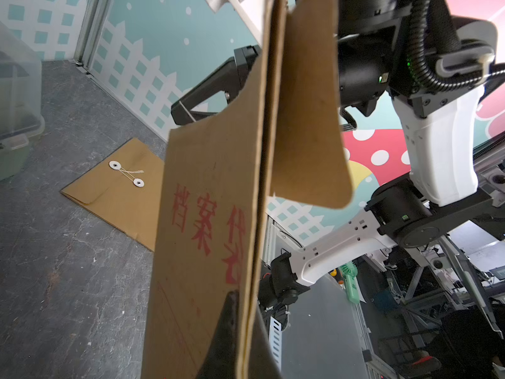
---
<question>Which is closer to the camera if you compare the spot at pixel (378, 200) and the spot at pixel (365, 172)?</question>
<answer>spot at pixel (378, 200)</answer>
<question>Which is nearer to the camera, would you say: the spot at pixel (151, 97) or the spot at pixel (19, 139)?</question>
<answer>spot at pixel (19, 139)</answer>
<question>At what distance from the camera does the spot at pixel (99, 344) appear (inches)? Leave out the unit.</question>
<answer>11.6</answer>
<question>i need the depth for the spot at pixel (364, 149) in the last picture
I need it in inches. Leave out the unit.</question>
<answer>25.7</answer>
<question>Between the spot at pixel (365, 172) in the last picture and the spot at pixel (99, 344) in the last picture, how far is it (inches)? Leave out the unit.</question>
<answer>29.1</answer>
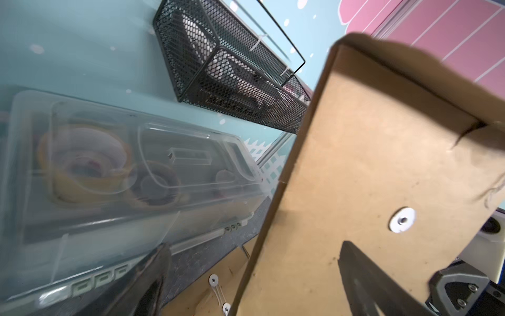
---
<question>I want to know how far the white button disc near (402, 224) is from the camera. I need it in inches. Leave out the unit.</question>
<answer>6.0</answer>
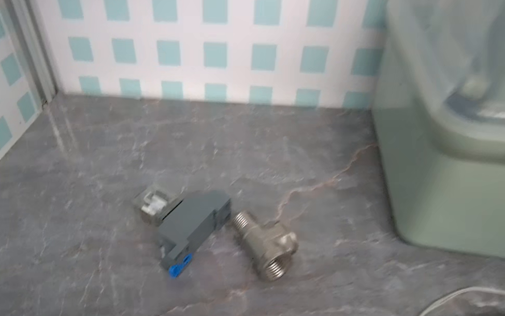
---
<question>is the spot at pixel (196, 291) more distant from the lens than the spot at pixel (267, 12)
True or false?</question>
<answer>False.</answer>
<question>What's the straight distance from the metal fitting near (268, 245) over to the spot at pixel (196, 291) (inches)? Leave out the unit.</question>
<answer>2.3</answer>
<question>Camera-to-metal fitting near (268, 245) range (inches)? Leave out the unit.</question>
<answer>9.7</answer>
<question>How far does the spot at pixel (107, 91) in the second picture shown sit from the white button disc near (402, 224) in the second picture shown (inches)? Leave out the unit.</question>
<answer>17.9</answer>
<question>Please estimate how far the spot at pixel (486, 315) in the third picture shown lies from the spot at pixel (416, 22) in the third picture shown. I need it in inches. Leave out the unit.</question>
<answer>7.8</answer>
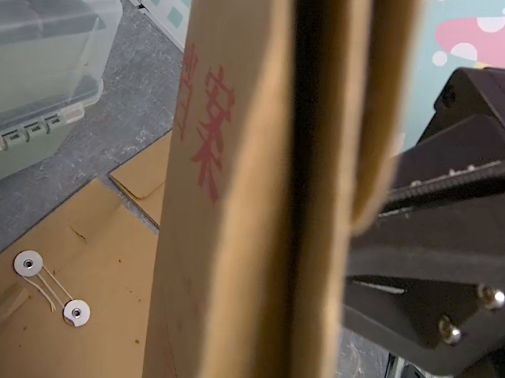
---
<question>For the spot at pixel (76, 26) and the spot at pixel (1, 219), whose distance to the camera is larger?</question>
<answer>spot at pixel (1, 219)</answer>
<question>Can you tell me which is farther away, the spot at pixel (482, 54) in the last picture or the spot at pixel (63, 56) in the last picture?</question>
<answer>spot at pixel (482, 54) in the last picture</answer>
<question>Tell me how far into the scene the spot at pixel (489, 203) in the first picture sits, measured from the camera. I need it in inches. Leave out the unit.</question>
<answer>12.6</answer>
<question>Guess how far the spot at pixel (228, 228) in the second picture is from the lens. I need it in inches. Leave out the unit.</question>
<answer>16.1</answer>
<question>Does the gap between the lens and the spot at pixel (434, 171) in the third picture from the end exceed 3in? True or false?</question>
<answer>True.</answer>
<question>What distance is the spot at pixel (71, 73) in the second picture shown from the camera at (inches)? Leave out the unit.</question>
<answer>10.7</answer>
